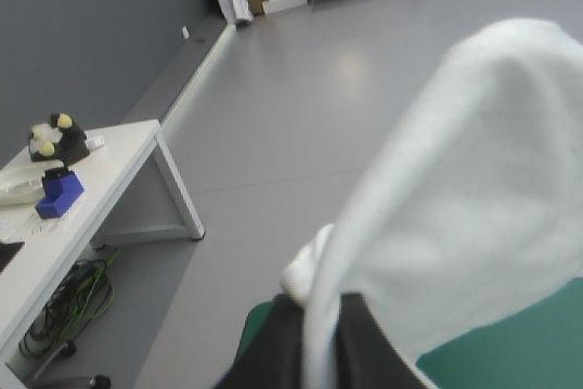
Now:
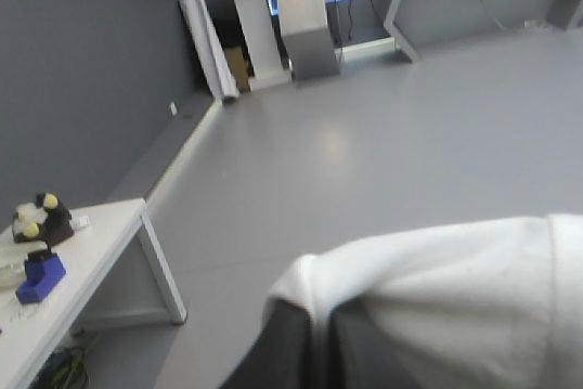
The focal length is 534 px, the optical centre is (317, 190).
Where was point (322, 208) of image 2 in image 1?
[337, 134]
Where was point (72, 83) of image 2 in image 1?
[81, 1]
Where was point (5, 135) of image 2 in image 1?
[17, 54]
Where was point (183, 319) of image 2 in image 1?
[201, 235]
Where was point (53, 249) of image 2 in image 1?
[70, 168]
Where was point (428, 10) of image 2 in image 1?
out of view
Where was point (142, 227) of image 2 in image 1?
[157, 148]
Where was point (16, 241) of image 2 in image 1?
[33, 159]
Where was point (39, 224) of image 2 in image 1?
[54, 144]
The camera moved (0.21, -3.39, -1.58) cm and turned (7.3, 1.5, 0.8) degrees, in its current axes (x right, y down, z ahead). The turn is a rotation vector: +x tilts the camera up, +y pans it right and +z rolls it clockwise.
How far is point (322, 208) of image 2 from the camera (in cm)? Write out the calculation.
Same point in image 1: (337, 134)
Lens distortion: small
With the camera's turn undone = (337, 134) rotated by (-7.3, -1.5, -0.8) degrees = (323, 202)
Parallax in y = 202 − 208 = -6 px, too small to triangulate
Depth by eye ≈ 314.6 cm
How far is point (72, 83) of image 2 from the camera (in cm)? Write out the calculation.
Same point in image 1: (81, 1)
Lens distortion: small
With the camera's turn undone = (81, 1) rotated by (-7.3, -1.5, -0.8) degrees = (71, 76)
Parallax in y = 76 − 83 = -7 px, too small to triangulate
Depth by eye ≈ 354.1 cm
